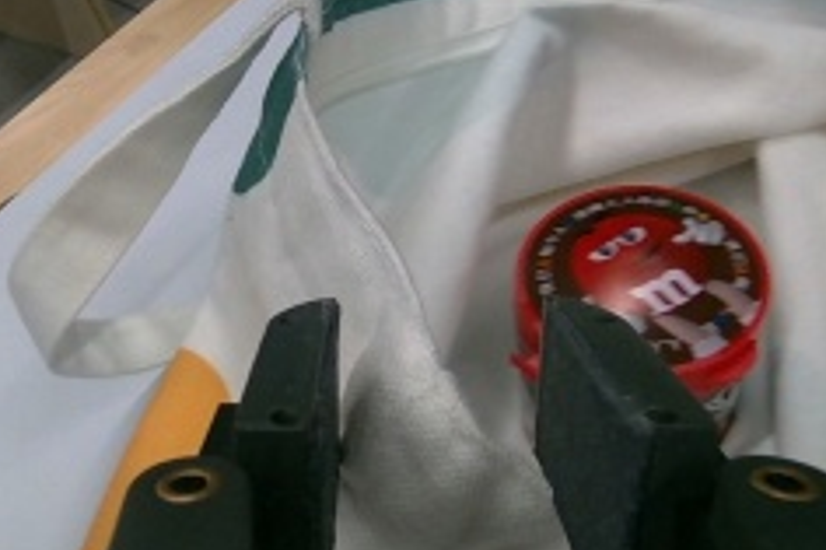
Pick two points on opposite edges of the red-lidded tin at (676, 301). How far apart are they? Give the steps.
Actual size: about 6.1 cm
Edge pixels: (520, 264), (762, 322)
Apparent size = sqrt((762 - 520)^2 + (322 - 264)^2) = 249 px
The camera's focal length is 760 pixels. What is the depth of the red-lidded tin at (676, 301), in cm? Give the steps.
Distance = focal length * actual size / apparent size = 760 * 6.1 / 249 = 18.6 cm
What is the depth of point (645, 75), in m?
0.25
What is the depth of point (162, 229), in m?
0.35
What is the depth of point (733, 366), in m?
0.18
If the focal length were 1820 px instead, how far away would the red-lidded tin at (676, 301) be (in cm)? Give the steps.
Distance = focal length * actual size / apparent size = 1820 * 6.1 / 249 = 44.6 cm
